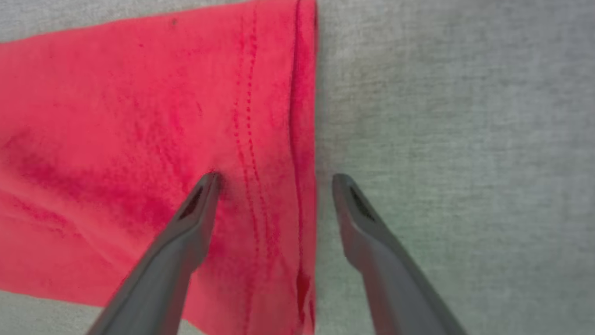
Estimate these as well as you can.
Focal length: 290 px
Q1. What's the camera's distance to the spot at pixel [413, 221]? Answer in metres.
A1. 0.108 m

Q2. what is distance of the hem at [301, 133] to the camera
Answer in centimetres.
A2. 10.4 cm

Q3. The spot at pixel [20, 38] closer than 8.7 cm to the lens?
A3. no

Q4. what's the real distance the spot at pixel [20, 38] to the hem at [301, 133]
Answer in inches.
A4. 5.4 in

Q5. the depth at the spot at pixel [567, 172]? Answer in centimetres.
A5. 9.8 cm

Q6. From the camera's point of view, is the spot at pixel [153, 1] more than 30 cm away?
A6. no

